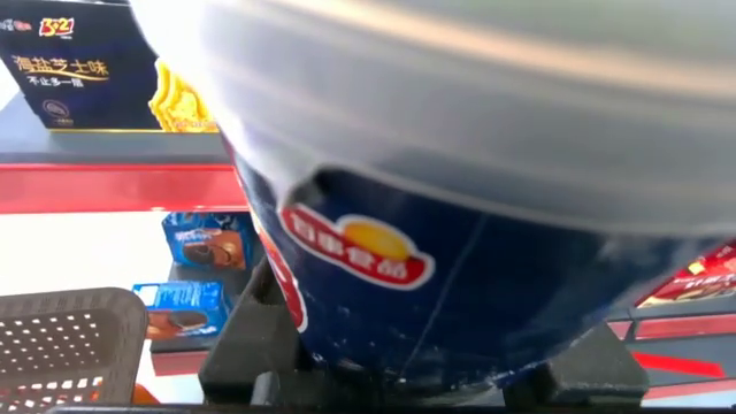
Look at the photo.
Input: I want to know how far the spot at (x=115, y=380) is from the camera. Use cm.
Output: 23.8 cm.
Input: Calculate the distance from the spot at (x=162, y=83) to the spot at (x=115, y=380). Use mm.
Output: 210 mm.
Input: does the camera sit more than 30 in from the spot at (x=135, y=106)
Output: No.
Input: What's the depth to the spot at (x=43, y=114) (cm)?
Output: 29.4 cm.
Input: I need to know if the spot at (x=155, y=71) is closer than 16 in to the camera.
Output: Yes.
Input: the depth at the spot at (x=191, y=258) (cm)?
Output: 65.8 cm.
